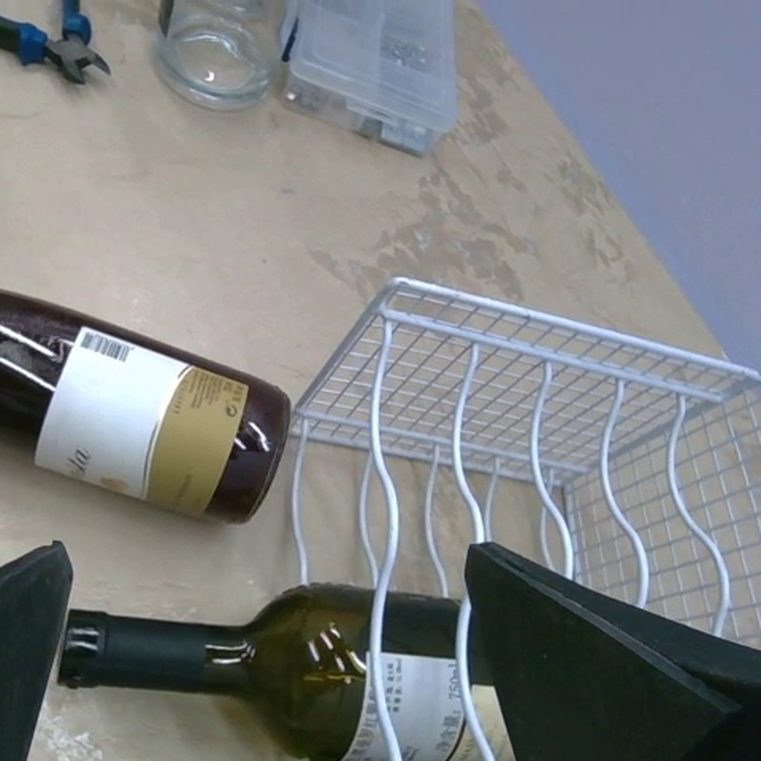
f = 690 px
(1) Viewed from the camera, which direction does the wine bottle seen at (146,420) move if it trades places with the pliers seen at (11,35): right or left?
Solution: left
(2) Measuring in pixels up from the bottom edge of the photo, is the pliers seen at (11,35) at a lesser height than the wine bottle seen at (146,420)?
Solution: no
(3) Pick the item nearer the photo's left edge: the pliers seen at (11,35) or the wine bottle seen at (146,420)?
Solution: the pliers
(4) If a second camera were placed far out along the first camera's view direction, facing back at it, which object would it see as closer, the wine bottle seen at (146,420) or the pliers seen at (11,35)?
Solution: the pliers
